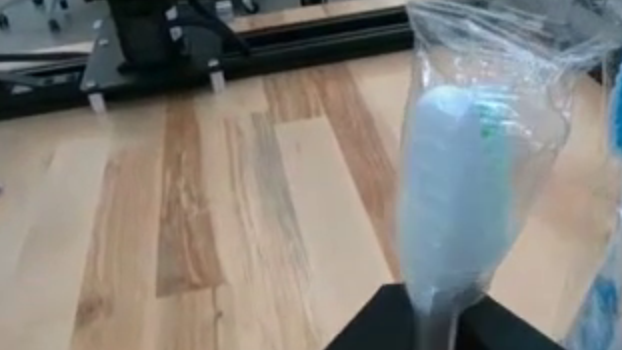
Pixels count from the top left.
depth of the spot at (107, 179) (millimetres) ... 492
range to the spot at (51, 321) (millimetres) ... 367
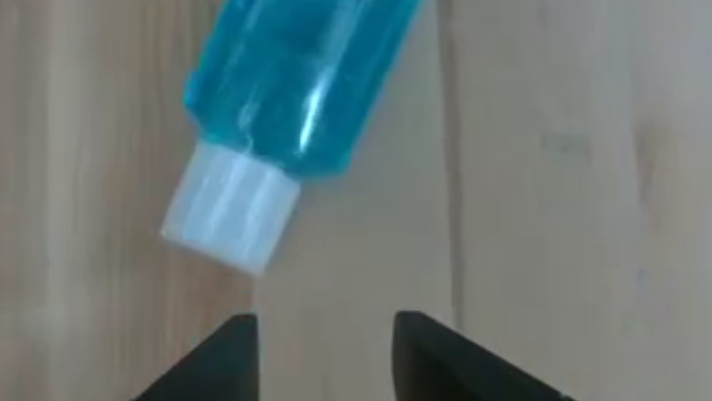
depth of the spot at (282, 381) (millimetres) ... 145
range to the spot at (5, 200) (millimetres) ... 139
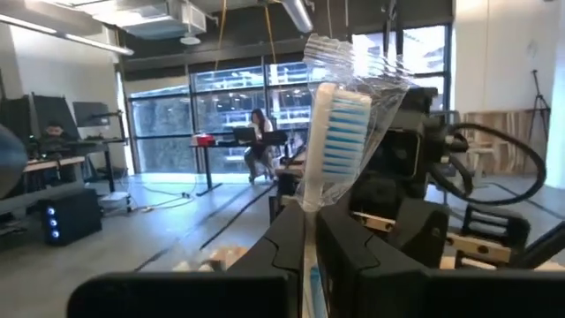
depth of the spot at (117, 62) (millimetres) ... 5101
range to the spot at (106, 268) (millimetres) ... 2352
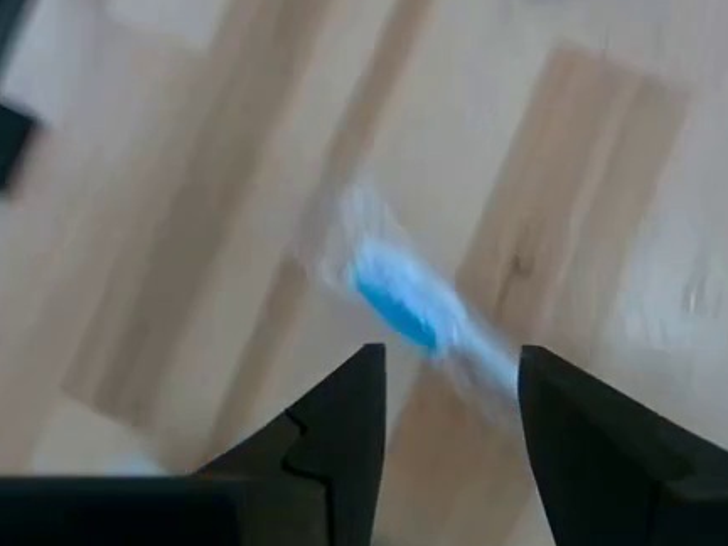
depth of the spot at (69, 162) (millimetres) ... 155
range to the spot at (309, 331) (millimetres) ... 142
